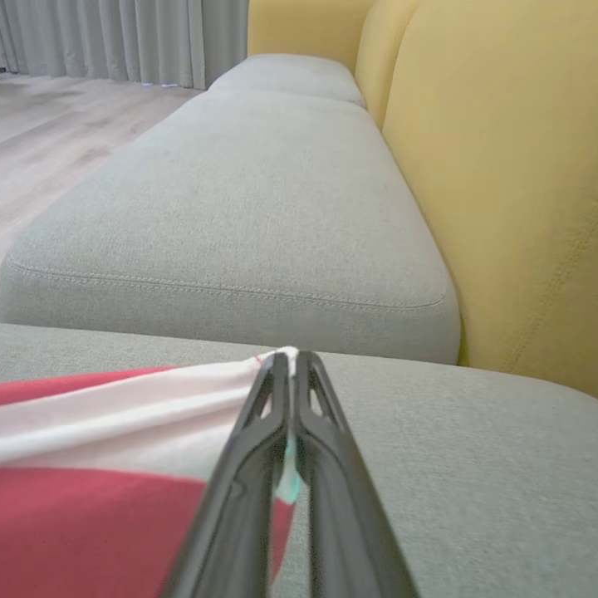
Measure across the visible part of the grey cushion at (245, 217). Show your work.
Actual size ≈ 50.6 cm
Edge pixels: (59, 200), (430, 234)
Size in the image = sqrt((430 - 59)^2 + (234 - 200)^2) = 373 px
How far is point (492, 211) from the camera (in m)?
0.473
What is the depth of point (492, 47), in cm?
53.6
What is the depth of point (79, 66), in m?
3.047
